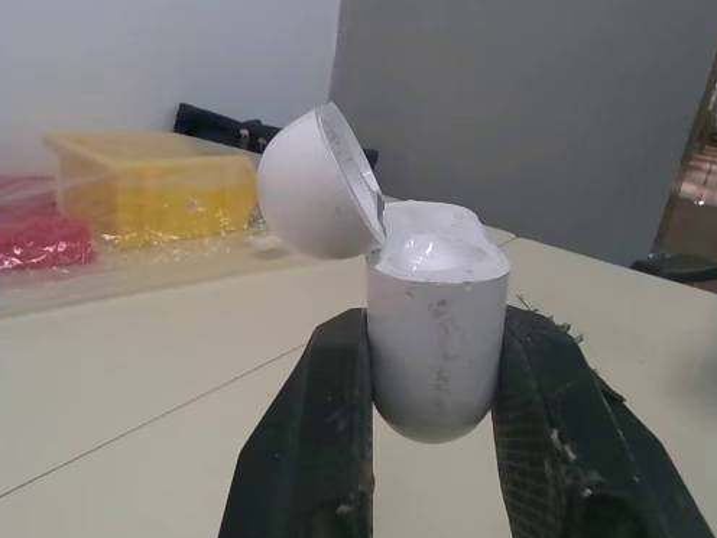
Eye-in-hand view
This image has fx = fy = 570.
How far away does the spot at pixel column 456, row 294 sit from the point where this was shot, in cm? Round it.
It's about 7cm away.
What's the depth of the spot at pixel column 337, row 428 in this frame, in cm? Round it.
It's roughly 7cm from the lens.
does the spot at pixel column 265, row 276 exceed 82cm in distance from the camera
No.
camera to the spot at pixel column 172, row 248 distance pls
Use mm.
Maybe 465mm.
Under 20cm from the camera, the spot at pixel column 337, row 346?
Yes.
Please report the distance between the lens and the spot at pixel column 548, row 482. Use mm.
Maybe 63mm.
